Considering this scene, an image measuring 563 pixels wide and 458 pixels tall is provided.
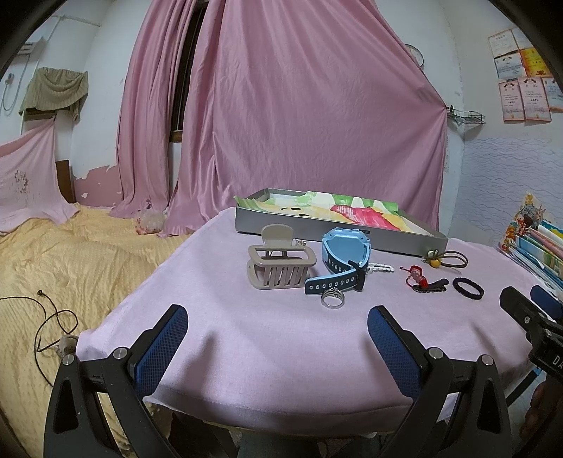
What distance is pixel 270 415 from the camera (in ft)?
0.290

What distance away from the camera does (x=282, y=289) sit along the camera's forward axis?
0.638 ft

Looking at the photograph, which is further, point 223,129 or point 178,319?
point 223,129

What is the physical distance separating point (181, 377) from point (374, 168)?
1.224m

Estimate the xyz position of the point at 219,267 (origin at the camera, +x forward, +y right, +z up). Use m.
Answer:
(0.219, -0.061, -0.023)

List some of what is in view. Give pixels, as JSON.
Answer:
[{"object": "blue plastic watch", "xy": [343, 255]}]

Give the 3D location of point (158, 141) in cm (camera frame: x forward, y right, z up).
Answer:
(115.0, -79.5, 68.9)

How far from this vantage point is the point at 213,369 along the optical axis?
0.109 meters

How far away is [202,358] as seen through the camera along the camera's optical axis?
11.5 centimetres

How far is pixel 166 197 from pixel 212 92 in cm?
76.1

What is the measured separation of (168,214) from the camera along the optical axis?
1.129 meters

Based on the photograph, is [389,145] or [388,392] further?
[389,145]

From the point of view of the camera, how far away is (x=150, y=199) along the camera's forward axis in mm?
1378

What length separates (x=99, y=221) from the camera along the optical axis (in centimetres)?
118.8

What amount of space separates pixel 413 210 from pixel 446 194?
0.370m

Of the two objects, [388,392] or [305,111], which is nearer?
[388,392]

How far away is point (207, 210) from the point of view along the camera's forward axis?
93.4 centimetres

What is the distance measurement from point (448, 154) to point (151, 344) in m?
1.669
